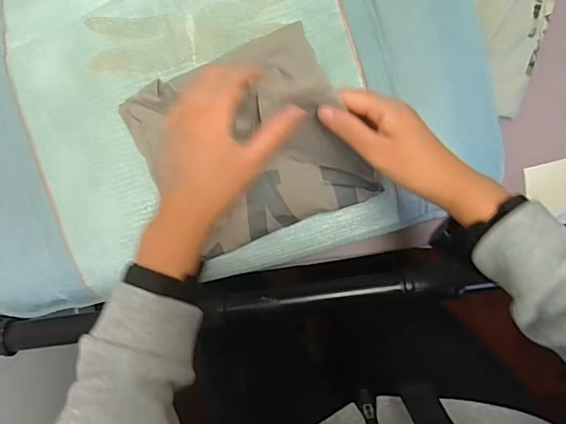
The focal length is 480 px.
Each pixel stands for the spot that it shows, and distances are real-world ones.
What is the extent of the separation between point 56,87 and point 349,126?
1.219ft

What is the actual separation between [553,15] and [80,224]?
2.108ft

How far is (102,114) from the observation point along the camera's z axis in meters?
0.570

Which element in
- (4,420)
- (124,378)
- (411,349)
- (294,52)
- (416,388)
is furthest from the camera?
(4,420)

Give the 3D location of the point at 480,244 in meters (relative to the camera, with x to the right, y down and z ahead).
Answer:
(0.155, 0.024, 0.404)

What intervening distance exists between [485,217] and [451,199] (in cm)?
2.8

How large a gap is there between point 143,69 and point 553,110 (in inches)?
20.87

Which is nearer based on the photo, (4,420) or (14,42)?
(14,42)

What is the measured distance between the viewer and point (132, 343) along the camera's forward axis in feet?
1.116

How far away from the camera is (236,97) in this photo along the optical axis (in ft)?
1.279

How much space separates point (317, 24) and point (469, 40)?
6.98 inches

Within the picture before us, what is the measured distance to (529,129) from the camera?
661 millimetres

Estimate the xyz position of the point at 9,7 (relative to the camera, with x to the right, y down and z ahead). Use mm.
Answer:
(-358, -267, 584)

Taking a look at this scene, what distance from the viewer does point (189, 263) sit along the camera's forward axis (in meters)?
0.379

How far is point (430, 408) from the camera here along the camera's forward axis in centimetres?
43.8

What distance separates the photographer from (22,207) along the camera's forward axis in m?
0.590

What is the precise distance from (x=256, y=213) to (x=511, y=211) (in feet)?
0.907

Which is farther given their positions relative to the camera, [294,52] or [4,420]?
[4,420]

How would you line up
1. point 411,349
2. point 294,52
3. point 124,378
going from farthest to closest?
point 411,349 > point 294,52 > point 124,378

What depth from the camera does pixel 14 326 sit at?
61.4 centimetres

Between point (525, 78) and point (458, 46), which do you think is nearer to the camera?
point (458, 46)

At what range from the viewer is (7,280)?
610mm

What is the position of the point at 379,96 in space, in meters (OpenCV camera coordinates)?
(0.083, -0.103, 0.431)
